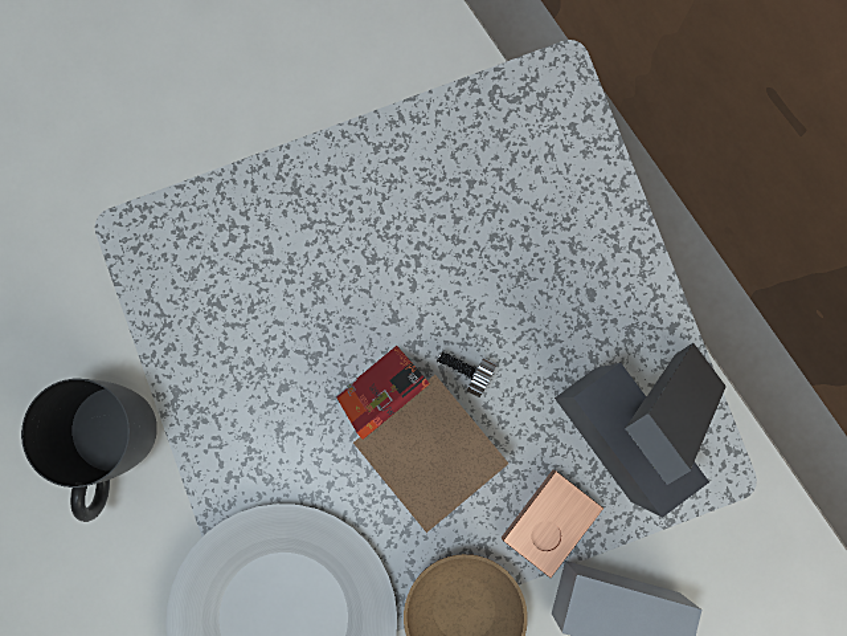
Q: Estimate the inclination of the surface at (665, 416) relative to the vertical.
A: 28°.
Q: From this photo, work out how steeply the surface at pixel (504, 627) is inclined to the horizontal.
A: 44°.
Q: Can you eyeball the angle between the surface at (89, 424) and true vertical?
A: 90°.
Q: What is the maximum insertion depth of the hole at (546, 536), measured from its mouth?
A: 6 millimetres.
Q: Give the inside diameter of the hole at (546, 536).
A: 22 millimetres.
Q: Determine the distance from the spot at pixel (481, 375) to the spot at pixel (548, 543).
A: 136 millimetres.
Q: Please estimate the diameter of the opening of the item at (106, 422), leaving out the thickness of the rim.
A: 72 millimetres.
